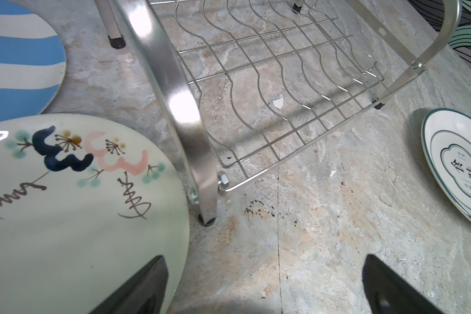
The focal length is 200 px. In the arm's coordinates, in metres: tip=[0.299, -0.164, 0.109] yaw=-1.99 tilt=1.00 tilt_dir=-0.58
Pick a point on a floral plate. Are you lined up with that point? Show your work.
Floral plate: pixel (73, 205)
Spot straight below the gripper: (234, 266)
Error right in the image ~ -0.133 m
Error up in the image ~ 0.040 m
Image right, in the arm's axes = (cos(yaw), sin(yaw)) = (cos(-1.99), sin(-1.99)) = (-0.407, -0.913)
Image up, in the arm's axes = (-sin(yaw), cos(yaw)) = (0.913, -0.407)
Move = error right * image right + error up * image up = -0.133 * (-0.407, -0.913) + 0.040 * (0.913, -0.407) = (0.091, 0.105) m
New position = tip + move = (0.299, -0.164) + (0.091, 0.105) = (0.390, -0.059) m
Length of the move = sqrt(0.091**2 + 0.105**2) = 0.139 m
Lined up (within 0.02 m)? 0.139 >= 0.02, so no
